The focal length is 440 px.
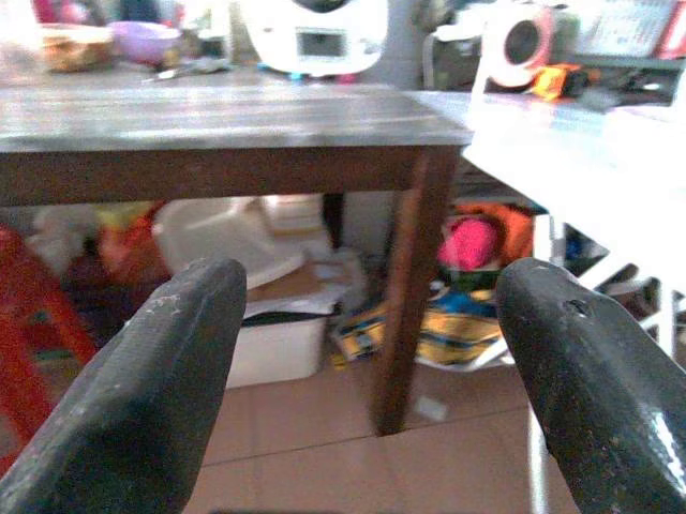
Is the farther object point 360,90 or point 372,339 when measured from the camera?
point 372,339

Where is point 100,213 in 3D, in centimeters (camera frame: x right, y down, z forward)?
(-59.3, -10.3, 105.1)

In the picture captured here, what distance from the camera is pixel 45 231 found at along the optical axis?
1.021 metres

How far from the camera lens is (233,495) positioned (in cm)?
87.3

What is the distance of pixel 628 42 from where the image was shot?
0.983 meters

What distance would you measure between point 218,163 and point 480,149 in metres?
0.366

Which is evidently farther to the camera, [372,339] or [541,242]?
[372,339]

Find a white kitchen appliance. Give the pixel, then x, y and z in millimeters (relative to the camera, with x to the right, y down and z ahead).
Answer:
(313, 32), at (-66, -461, 896)

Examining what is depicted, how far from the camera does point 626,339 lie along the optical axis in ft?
0.219

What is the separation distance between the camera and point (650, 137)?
449 millimetres

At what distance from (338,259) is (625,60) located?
0.828 meters

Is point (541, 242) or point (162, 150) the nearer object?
point (162, 150)

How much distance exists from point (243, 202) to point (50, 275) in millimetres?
519

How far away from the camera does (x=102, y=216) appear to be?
1053 millimetres

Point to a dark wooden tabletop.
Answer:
[214, 112]

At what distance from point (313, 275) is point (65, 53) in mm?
666

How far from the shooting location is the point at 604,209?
438mm

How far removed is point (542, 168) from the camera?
52.2cm

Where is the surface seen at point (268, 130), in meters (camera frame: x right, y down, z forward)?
(-0.098, -0.160, 0.553)

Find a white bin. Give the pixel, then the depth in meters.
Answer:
(262, 311), 0.976 meters
